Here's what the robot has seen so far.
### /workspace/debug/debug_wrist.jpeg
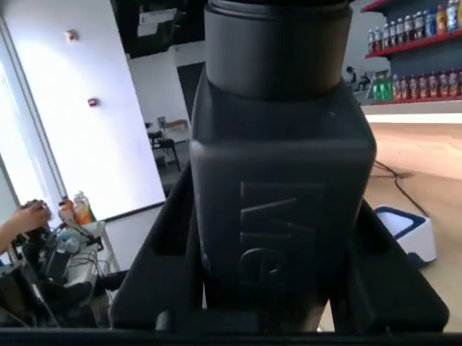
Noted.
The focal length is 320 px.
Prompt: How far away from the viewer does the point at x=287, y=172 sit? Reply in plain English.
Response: Along the camera's viewing axis, the point at x=287, y=172 is 2.5 inches out.

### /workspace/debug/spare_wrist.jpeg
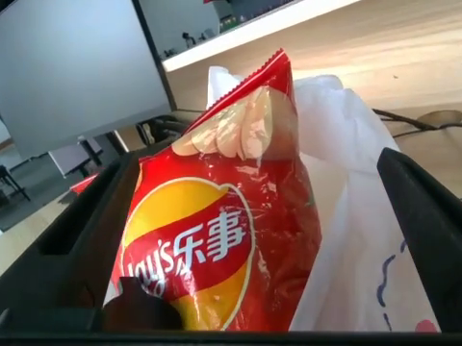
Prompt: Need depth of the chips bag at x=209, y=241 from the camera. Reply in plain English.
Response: The chips bag at x=209, y=241 lies at roughly 5.6 inches from the camera.

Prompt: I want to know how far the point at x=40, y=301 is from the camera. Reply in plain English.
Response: Along the camera's viewing axis, the point at x=40, y=301 is 2.6 inches out.

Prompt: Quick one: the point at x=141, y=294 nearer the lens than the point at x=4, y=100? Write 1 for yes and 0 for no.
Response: 1

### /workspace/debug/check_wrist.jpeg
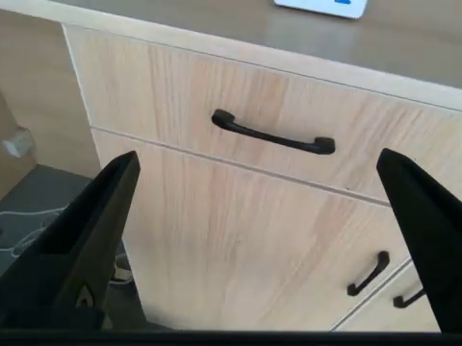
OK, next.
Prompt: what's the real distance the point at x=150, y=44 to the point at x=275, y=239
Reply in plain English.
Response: Going straight from the point at x=150, y=44 to the point at x=275, y=239 covers 13.6 inches.

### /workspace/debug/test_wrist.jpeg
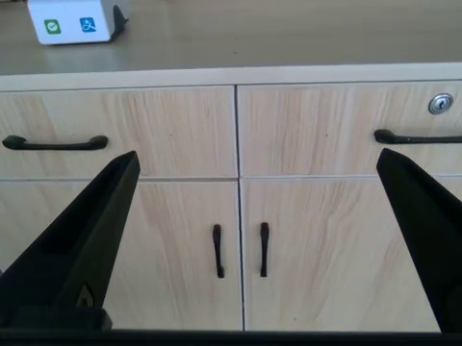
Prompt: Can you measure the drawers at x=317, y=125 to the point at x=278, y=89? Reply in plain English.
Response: The point at x=278, y=89 lies at a distance from the drawers at x=317, y=125 of about 2.8 inches.

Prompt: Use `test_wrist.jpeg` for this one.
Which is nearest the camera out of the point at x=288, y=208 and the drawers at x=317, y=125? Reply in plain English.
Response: Of the two, the point at x=288, y=208 and the drawers at x=317, y=125, the one nearest the camera is the drawers at x=317, y=125.

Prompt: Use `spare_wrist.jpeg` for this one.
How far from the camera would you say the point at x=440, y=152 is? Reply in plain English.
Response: Measured from the camera, the point at x=440, y=152 is 12.7 inches away.

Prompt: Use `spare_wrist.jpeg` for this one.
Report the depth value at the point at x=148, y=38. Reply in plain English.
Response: The point at x=148, y=38 is at a depth of 19.2 inches.

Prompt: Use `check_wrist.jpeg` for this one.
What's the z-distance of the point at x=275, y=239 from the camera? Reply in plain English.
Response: Measured from the camera, the point at x=275, y=239 is 19.9 inches away.

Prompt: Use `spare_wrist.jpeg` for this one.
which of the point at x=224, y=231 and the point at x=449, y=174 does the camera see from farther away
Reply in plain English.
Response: Of the point at x=224, y=231 and the point at x=449, y=174, the one with the larger depth is the point at x=449, y=174.

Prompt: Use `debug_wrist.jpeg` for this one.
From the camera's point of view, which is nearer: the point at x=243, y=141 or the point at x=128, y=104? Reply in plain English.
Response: Of the point at x=128, y=104 and the point at x=243, y=141, the one nearer the lens is the point at x=243, y=141.

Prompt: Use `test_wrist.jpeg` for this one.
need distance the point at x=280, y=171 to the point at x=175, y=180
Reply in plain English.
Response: The segment joining the point at x=280, y=171 and the point at x=175, y=180 has a length of 5.8 inches.

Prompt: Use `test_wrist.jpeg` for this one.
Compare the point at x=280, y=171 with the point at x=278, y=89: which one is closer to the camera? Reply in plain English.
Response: Of the point at x=280, y=171 and the point at x=278, y=89, nearest the camera position is the point at x=278, y=89.

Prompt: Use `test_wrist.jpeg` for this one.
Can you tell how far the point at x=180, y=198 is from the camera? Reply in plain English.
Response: The camera is separated from the point at x=180, y=198 by 18.3 inches.

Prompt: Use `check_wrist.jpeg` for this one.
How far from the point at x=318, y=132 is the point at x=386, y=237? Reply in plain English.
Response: In the real scene, the point at x=386, y=237 and the point at x=318, y=132 are separated by 8.6 inches, point to point.

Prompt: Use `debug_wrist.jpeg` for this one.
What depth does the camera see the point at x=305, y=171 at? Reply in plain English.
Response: Judging by eye, the point at x=305, y=171 is 2.4 inches from the camera.

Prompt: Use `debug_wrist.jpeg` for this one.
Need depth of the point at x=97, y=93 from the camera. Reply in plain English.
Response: The point at x=97, y=93 has a depth from the camera of 129.2 inches.

